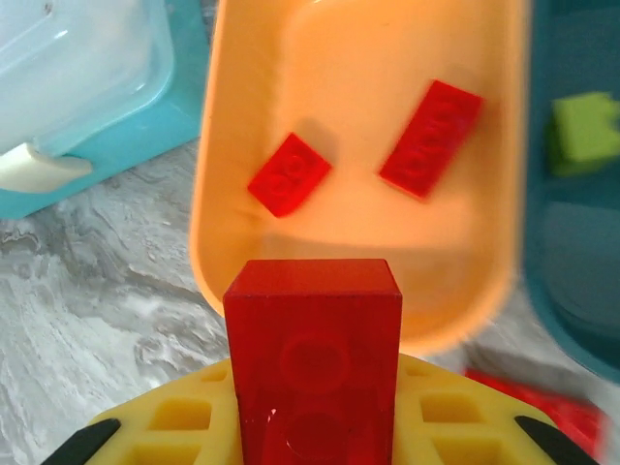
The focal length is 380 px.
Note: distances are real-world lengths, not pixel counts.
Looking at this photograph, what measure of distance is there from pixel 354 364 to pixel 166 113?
0.230 m

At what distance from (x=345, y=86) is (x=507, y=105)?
12.0cm

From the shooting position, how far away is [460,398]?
0.068 meters

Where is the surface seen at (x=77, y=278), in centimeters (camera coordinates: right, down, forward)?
(-20.6, 4.0, 32.9)

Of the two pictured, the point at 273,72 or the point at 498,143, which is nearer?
the point at 498,143

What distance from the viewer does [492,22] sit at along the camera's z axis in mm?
215

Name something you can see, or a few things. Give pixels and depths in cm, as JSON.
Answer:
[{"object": "orange tub", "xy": [349, 242], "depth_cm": 24.3}, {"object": "red brick", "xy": [312, 354], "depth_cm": 6.6}]

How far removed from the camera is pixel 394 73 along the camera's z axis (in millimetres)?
246

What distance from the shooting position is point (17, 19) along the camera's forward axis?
0.195 m

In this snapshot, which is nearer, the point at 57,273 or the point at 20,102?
the point at 20,102

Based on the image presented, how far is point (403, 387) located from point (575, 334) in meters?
0.167

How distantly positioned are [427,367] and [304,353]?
0.101ft

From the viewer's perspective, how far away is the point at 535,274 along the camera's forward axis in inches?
5.97

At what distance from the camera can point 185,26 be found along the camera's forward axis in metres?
0.254

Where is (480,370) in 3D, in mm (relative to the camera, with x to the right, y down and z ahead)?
(94, 77, 210)

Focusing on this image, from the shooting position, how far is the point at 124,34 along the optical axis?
20.2 centimetres

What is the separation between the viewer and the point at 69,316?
0.326 metres

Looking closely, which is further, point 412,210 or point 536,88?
point 412,210
